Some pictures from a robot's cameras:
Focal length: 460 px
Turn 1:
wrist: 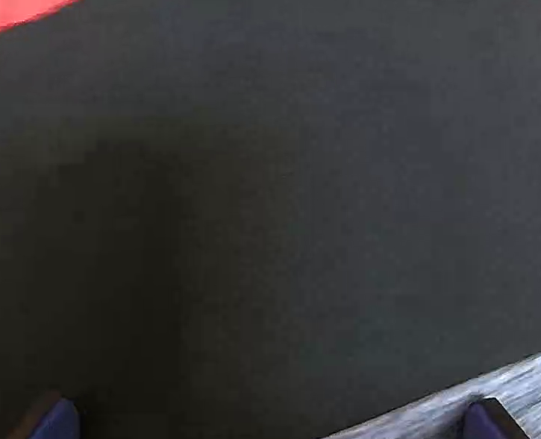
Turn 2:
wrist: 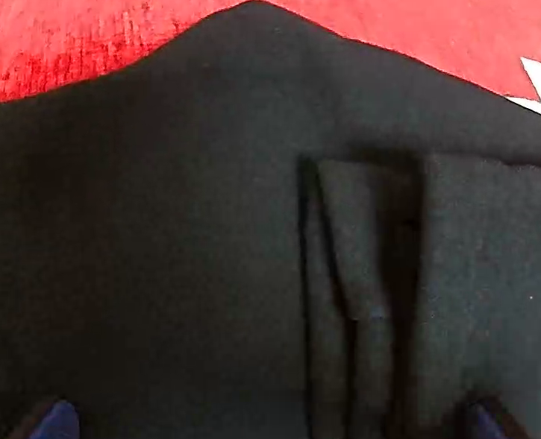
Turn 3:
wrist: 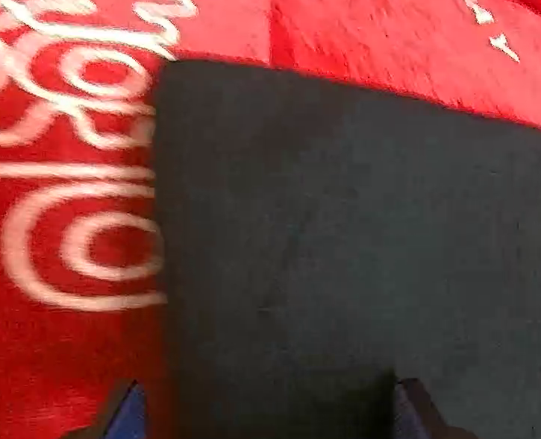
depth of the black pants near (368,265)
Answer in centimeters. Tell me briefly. 13.5 centimeters or so.
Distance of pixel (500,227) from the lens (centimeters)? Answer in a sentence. I'd estimate 15.3 centimeters.
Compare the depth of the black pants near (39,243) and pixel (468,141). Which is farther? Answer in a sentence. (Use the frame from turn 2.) The more distant is pixel (468,141).
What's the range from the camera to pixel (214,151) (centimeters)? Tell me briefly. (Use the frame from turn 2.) Roughly 11.6 centimeters.
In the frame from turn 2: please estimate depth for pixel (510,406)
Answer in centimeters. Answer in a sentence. The camera is 10.4 centimeters from pixel (510,406).
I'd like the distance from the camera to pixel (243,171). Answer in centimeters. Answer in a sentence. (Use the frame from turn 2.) That's 11.5 centimeters.
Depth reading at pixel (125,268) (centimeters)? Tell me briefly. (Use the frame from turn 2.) Depth: 10.5 centimeters.
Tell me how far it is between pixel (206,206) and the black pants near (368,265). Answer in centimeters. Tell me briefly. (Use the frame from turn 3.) Just about 5.1 centimeters.
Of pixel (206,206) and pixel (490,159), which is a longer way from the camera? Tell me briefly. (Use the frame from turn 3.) Looks like pixel (490,159).
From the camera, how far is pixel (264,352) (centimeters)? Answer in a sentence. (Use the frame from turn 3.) The depth is 11.9 centimeters.
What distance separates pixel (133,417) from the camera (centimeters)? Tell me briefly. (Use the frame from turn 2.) 9.7 centimeters, roughly.
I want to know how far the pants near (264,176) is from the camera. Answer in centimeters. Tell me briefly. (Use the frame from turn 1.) 11.5 centimeters from the camera.
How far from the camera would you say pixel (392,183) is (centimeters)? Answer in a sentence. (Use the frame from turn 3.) The camera is 14.8 centimeters from pixel (392,183).
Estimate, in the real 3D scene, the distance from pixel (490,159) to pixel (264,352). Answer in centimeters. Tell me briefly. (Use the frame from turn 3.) 11.3 centimeters
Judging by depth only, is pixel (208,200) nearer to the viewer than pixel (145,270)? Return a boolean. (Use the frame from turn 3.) True
